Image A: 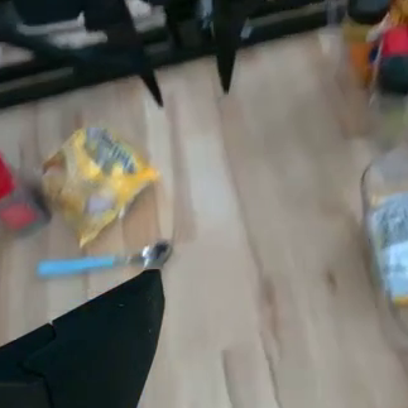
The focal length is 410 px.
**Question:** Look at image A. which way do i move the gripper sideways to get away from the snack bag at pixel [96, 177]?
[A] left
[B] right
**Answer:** [B] right

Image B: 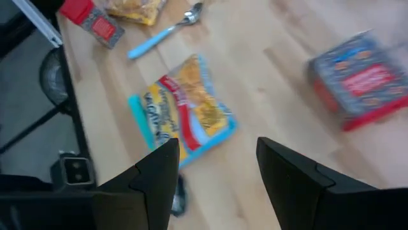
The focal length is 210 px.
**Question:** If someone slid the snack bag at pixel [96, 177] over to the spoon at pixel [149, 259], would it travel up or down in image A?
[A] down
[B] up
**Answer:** [A] down

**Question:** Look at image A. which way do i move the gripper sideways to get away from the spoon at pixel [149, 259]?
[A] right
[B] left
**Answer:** [A] right

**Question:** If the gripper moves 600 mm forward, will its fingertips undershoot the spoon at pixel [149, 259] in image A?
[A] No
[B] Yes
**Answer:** [A] No

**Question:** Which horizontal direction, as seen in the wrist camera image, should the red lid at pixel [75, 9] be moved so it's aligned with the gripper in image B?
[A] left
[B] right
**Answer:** [B] right

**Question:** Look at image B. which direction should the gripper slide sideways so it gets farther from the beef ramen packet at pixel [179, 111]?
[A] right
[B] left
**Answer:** [A] right

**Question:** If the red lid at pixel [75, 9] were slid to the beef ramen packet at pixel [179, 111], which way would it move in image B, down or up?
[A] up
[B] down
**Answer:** [B] down

